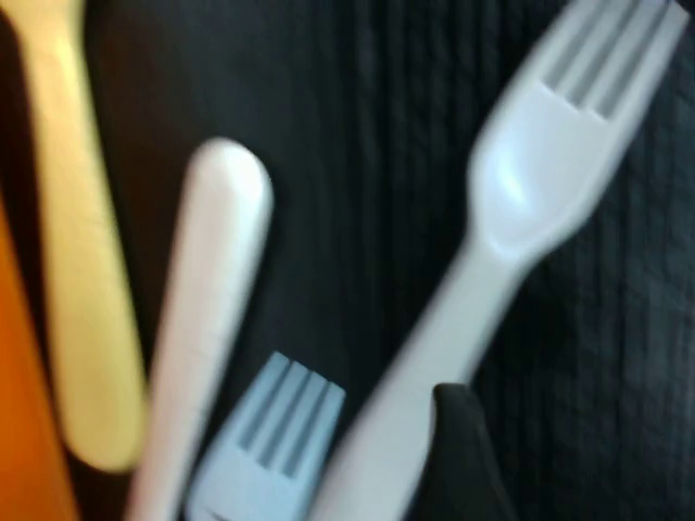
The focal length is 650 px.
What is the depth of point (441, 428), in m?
0.096
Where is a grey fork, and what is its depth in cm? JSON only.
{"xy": [521, 183], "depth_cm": 16.1}
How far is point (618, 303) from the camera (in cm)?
16.0
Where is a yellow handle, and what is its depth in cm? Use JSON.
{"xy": [76, 249], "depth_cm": 18.4}
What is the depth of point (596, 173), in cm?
15.8
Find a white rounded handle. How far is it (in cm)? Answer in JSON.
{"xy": [213, 282], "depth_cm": 17.8}
